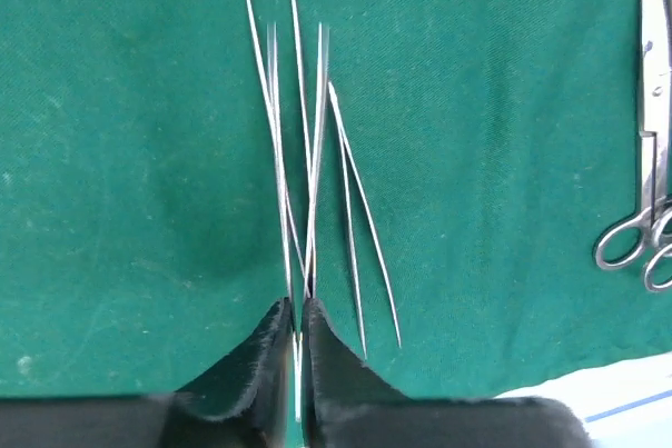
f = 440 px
Taken left-right from the claw, the scissors seen at (653, 215) are located 0.155 meters right.
The fingertips would draw even with the scissors seen at (653, 215) after a forward move of 0.051 meters.
